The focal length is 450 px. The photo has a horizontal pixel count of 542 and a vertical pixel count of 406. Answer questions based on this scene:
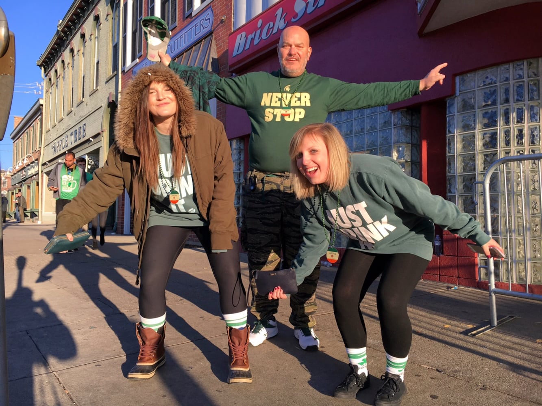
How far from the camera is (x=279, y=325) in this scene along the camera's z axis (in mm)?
3875

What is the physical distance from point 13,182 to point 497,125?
55.8 metres

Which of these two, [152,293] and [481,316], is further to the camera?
[481,316]

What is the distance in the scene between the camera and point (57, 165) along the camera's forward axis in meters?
9.02

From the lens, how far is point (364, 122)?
6.82 meters

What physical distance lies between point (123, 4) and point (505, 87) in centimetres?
1494

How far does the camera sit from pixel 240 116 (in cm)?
940

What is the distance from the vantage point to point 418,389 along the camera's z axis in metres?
2.52

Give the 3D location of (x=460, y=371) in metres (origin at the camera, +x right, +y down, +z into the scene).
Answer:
(1.16, 1.03, 2.76)

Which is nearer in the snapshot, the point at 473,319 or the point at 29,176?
the point at 473,319

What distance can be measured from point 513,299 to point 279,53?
3488 millimetres

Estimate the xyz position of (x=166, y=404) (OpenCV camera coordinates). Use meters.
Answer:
(-0.55, 1.07, 2.40)

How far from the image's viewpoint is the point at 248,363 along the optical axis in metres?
2.80

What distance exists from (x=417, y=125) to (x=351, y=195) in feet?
13.6

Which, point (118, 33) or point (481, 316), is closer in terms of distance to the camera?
point (481, 316)

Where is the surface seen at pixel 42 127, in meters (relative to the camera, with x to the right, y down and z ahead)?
(-16.41, -5.42, 32.34)

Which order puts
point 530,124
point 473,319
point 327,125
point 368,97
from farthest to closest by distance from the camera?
point 530,124
point 473,319
point 368,97
point 327,125

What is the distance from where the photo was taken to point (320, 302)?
4.63 metres

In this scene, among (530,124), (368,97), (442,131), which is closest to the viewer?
(368,97)

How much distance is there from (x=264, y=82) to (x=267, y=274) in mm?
1583

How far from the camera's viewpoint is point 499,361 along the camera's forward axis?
2902 mm

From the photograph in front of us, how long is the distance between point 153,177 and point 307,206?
98 cm

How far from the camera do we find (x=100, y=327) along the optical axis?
3896mm
